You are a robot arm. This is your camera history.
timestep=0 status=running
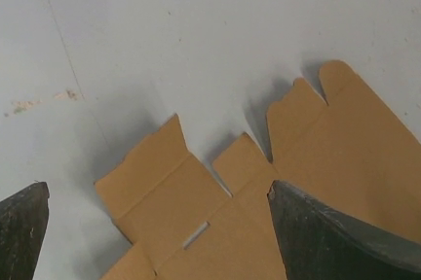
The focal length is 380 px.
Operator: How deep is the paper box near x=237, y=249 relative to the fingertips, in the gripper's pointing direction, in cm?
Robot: 4.8 centimetres
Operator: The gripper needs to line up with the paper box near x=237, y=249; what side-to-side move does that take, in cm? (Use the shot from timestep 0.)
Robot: right 6.6 centimetres
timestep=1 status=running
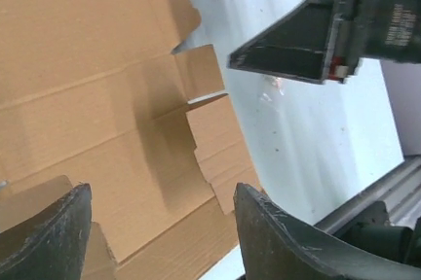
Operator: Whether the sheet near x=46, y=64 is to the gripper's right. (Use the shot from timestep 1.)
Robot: no
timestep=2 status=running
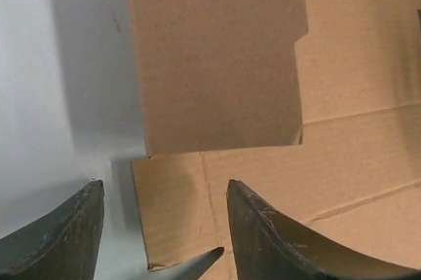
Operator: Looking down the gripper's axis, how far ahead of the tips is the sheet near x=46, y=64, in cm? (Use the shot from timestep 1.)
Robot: 12.9 centimetres
